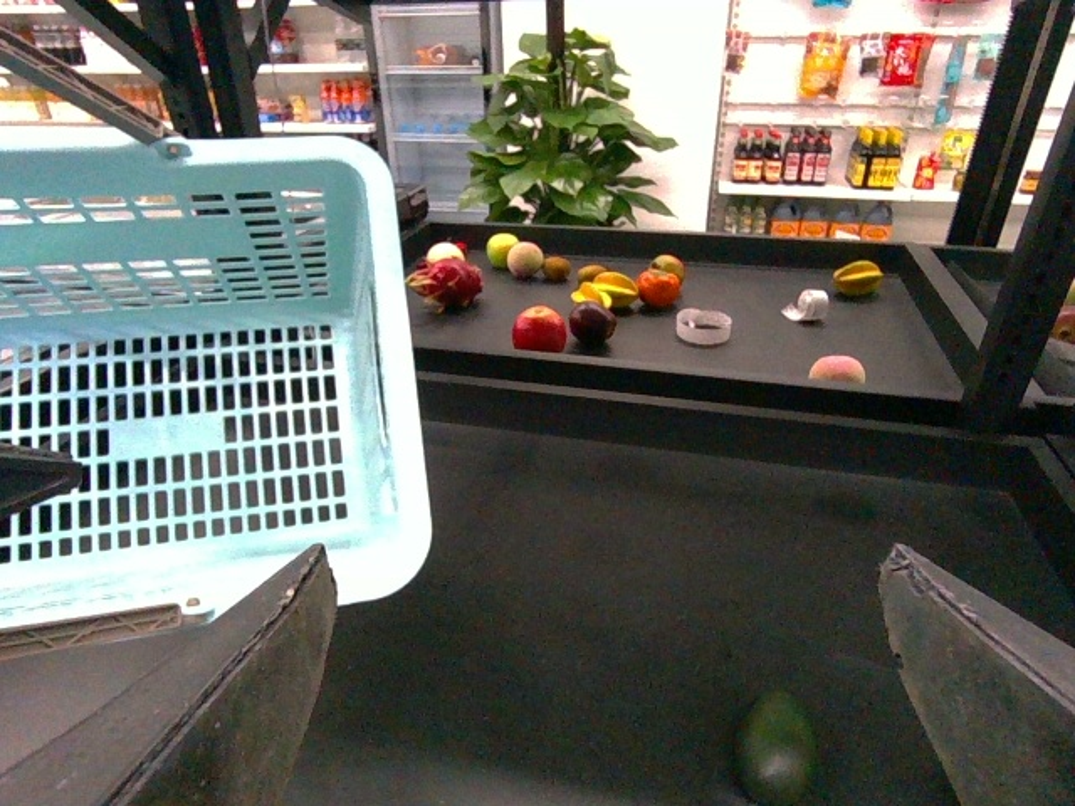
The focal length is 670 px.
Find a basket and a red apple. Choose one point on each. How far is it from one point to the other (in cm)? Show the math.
Basket: at (207, 334), depth ≈ 56.6 cm
Red apple: at (540, 328), depth ≈ 113.4 cm
Offset across the image ≈ 29.4 cm
Depth offset = 113.4 - 56.6 = 56.8 cm
Total distance = √(offset across the image² + depth offset²) = √(29.4² + 56.8²) = 64.0 cm
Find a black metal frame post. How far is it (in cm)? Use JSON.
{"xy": [1017, 101], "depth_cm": 153.4}
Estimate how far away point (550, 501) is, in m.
0.83
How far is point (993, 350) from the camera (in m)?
0.79
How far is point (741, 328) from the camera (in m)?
1.26
